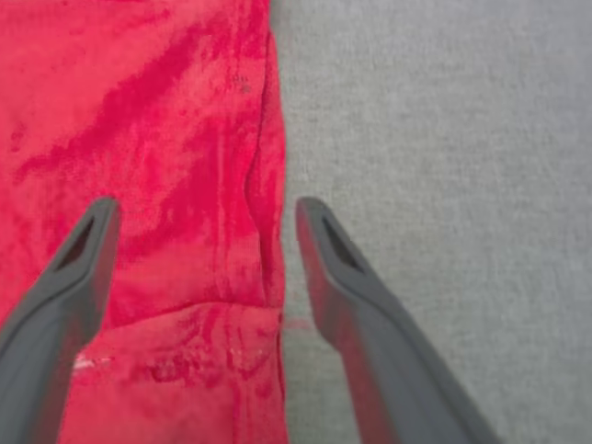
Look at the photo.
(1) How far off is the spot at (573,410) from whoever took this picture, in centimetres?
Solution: Depth: 18.4 centimetres.
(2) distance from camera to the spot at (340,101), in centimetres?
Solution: Roughly 21.0 centimetres from the viewpoint.
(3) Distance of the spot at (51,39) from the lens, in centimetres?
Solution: Roughly 20.3 centimetres.
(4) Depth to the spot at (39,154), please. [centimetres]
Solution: The camera is 18.0 centimetres from the spot at (39,154).
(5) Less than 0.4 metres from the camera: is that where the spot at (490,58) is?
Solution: yes
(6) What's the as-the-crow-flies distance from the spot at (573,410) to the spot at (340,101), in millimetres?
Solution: About 147 millimetres, straight-line.
